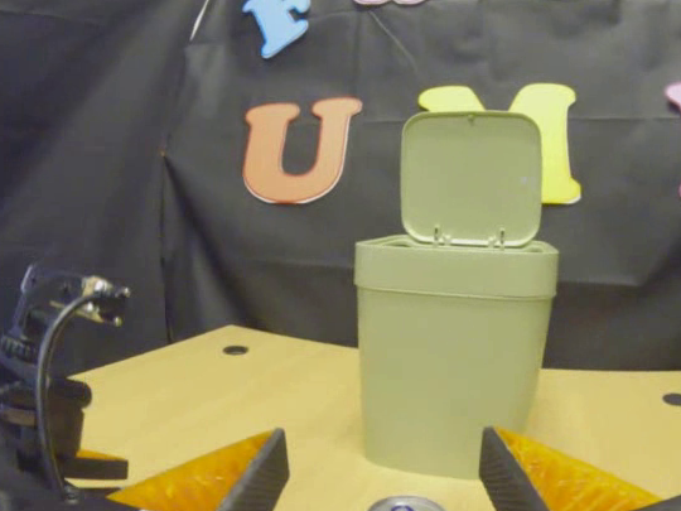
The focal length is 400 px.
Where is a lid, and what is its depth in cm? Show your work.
Position in the image: (468, 154)
Edges: (401, 179), (540, 179)
Span in pixels = 540 − 401 = 139 px
Real span ≈ 18.9 cm
Depth = focal length × real span ÷ span in pixels = 400 × 18.9 ÷ 139 = 54.4 cm
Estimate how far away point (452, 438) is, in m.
0.39
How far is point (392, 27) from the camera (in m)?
0.87
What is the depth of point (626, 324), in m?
0.71
